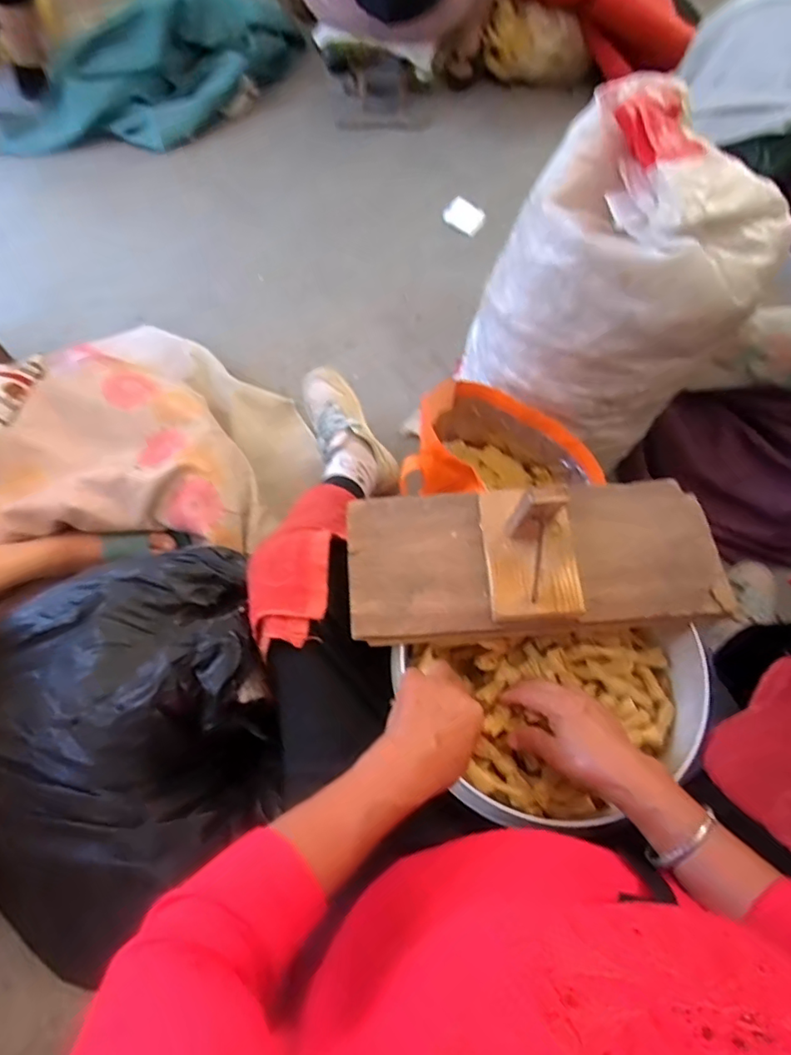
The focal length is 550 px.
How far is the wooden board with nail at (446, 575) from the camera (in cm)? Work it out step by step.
Endpoints: (349, 575), (718, 551)
Physical size ≈ 36.0 cm
Size in the image = √((718 - 349)² + (575 - 551)²) = 370 px
Depth = focal length · physical size / size in the image = 550 · 36.0 / 370 = 53.5 cm
